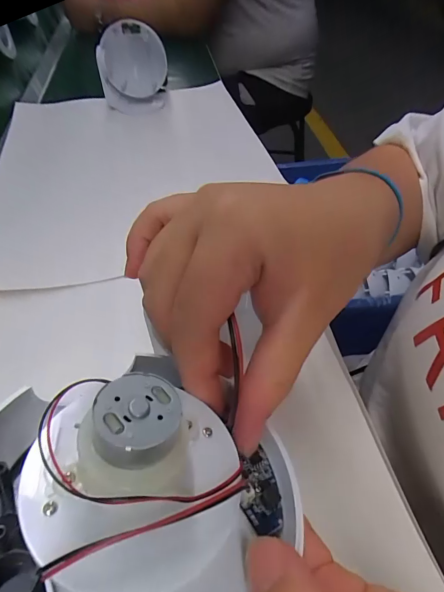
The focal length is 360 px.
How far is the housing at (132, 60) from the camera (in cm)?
63.0
